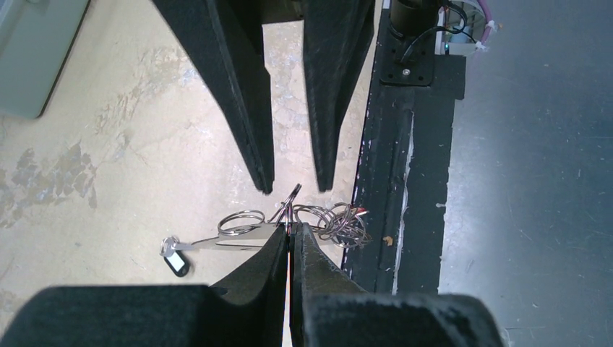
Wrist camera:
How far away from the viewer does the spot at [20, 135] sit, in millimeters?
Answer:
504 mm
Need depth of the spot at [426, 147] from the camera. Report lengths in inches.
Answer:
15.6 in
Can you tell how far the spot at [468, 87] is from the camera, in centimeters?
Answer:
41.0 cm
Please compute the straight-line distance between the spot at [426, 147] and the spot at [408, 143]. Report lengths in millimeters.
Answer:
23 mm
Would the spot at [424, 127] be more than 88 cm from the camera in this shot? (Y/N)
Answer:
N
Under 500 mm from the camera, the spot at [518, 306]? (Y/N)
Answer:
Y
